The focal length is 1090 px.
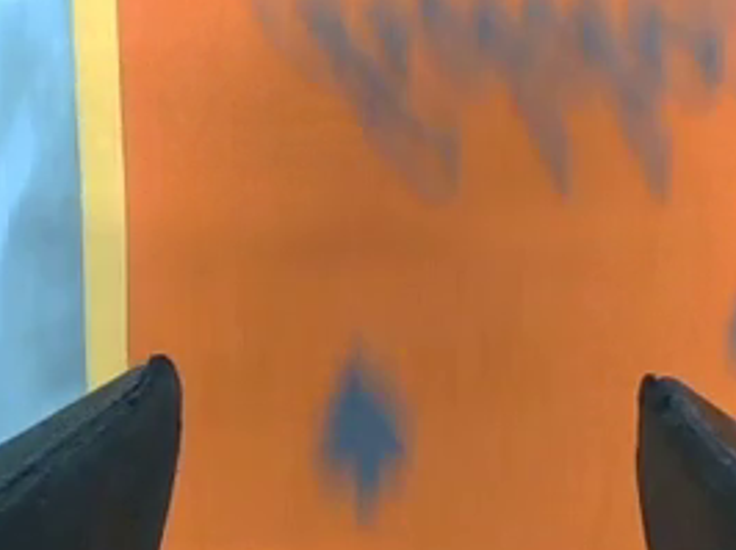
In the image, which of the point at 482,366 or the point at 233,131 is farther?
the point at 482,366

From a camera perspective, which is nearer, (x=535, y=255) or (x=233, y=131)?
(x=233, y=131)

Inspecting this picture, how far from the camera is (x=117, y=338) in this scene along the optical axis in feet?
0.844

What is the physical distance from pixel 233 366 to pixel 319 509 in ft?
0.145

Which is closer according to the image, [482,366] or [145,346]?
[145,346]

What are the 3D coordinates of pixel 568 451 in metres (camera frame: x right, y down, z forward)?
(0.054, 0.048, 0.290)

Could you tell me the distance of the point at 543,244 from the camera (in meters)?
0.277

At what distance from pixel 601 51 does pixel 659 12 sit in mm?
19

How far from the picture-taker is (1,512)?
96 millimetres

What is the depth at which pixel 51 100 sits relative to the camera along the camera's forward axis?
0.799 ft

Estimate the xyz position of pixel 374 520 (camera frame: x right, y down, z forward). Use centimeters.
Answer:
(0.2, 6.4, 28.1)

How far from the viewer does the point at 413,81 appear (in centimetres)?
26.1

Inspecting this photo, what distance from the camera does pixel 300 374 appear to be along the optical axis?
0.268m

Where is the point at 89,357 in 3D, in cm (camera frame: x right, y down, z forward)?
(-6.4, 1.9, 25.7)

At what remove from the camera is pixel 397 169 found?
26.4 cm

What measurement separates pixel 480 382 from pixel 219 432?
0.220ft

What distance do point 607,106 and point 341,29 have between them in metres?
0.072

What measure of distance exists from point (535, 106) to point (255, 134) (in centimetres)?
7.0

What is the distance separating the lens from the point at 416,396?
277 mm

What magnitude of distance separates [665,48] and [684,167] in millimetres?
32

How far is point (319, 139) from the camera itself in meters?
0.259
